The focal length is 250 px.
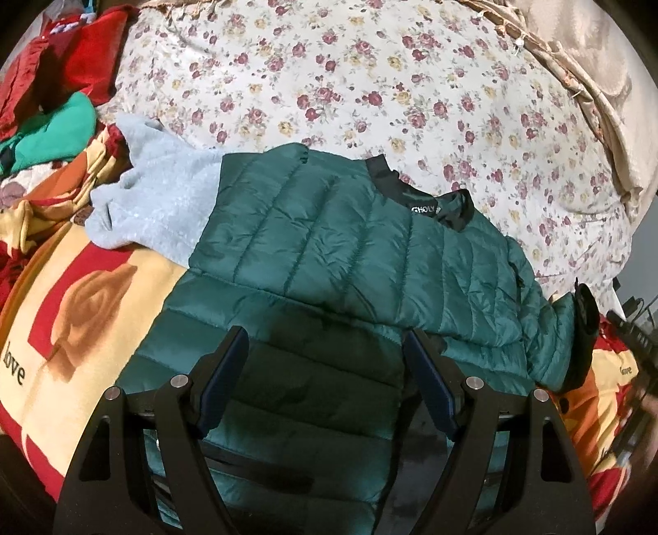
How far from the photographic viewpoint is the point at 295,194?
0.254m

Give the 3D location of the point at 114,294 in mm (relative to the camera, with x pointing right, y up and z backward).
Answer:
(-205, -24, -183)

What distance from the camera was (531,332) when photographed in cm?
26.0

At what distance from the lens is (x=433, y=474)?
138mm

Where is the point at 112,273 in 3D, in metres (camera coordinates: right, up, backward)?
(-0.232, -0.004, -0.205)

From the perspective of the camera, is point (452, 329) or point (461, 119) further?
point (461, 119)

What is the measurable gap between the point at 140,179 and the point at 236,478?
0.398m

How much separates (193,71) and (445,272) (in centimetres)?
55.5

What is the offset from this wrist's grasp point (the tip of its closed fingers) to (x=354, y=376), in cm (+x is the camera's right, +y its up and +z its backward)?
(2.3, -5.0, -5.7)

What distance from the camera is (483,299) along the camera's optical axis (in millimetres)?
266

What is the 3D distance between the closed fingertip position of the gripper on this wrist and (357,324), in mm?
97

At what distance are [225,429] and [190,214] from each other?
221 mm

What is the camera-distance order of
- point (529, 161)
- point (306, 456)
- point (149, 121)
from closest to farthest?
1. point (306, 456)
2. point (149, 121)
3. point (529, 161)

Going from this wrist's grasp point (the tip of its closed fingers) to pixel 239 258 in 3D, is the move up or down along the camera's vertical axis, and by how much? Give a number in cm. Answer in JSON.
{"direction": "up", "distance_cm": 4.5}

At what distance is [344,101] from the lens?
33.4 cm

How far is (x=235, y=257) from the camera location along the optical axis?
217mm

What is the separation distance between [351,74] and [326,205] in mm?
252

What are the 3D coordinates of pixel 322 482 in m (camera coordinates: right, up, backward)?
(-0.002, -0.141, -0.124)

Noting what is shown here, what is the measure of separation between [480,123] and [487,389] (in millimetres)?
442

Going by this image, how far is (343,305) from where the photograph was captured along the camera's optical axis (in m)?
0.219

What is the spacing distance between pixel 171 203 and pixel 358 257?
214 mm

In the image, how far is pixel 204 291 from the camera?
0.194m

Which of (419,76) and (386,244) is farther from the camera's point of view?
(419,76)

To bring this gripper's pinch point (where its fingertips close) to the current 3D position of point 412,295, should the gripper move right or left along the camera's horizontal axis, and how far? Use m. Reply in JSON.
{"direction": "right", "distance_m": 0.082}

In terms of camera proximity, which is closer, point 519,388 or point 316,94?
point 519,388

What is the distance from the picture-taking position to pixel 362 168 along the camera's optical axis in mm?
319

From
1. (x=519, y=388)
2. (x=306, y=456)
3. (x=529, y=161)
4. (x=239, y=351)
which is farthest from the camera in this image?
(x=529, y=161)
